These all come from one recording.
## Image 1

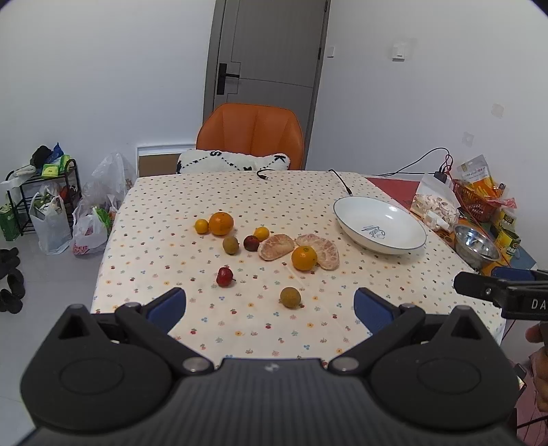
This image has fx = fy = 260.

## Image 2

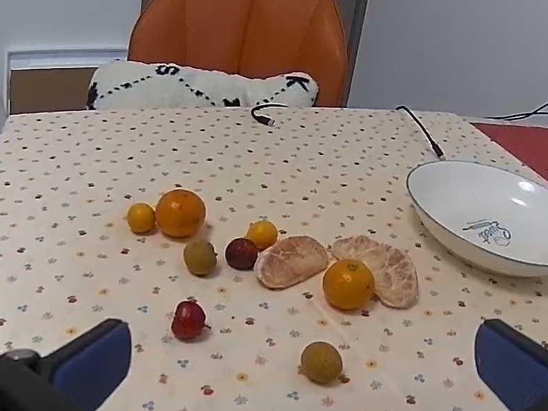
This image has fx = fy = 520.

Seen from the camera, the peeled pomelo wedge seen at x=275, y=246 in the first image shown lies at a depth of 41.0 cm.
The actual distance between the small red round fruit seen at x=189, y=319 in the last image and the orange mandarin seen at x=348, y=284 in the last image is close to 12.0 cm.
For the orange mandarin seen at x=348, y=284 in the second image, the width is 3.9 cm.
